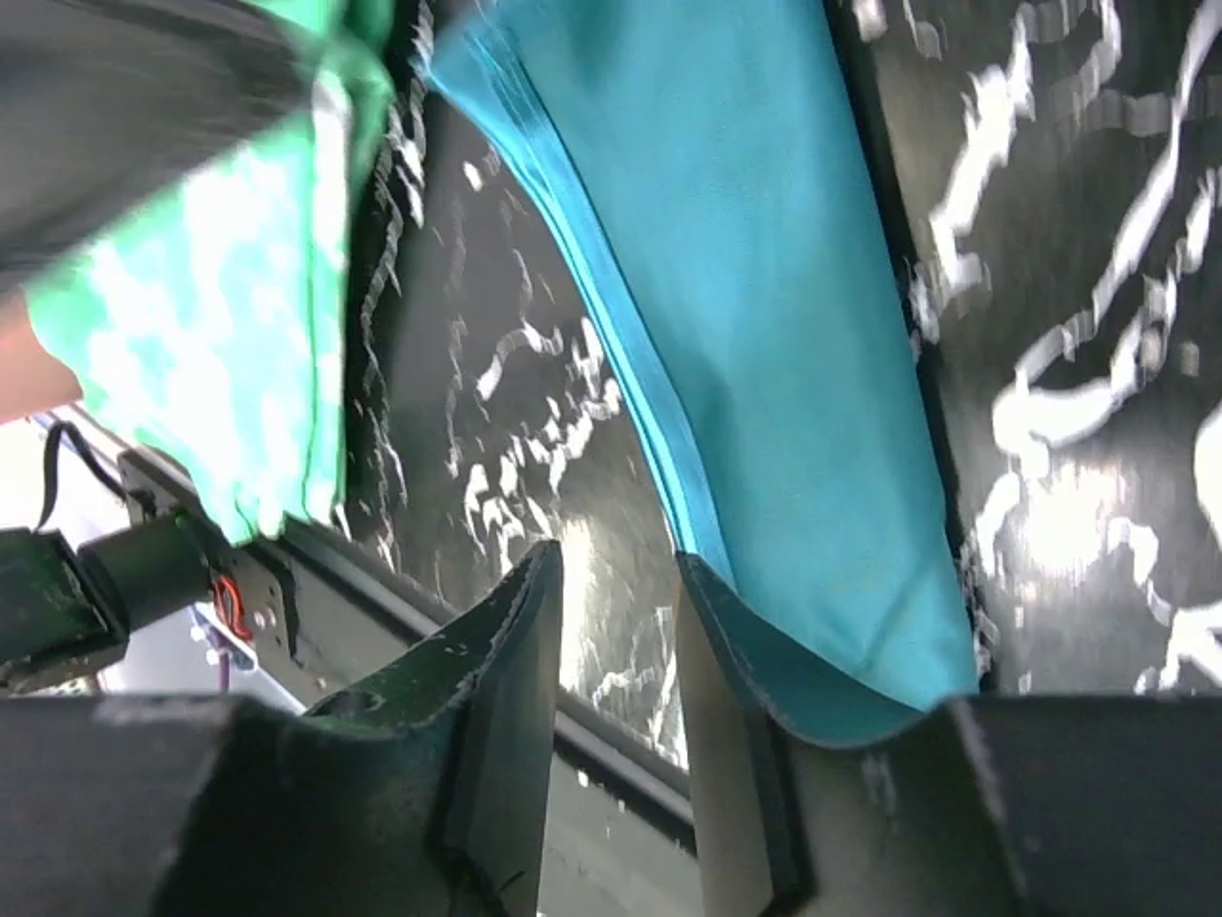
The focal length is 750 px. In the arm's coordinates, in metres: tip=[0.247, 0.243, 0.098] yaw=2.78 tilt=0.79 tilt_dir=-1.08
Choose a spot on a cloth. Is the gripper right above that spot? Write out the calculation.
Cloth: at (680, 142)
Going straight down, the gripper lands at: (771, 459)
Gap right in the image ≈ -0.029 m
Gap up in the image ≈ 0.079 m
Image right, in the arm's axes = (cos(yaw), sin(yaw)) = (cos(2.78), sin(2.78)) = (-0.935, 0.354)
Image up, in the arm's axes = (-sin(yaw), cos(yaw)) = (-0.354, -0.935)
Move = gap right * image right + gap up * image up = -0.029 * (-0.935, 0.354) + 0.079 * (-0.354, -0.935) = (-0.001, -0.084) m
New position = tip + move = (0.247, 0.243) + (-0.001, -0.084) = (0.246, 0.159) m
Length of the move = sqrt((-0.001)^2 + (-0.084)^2) = 0.084 m
Lined up (within 0.02 m)? 0.084 >= 0.02, so no
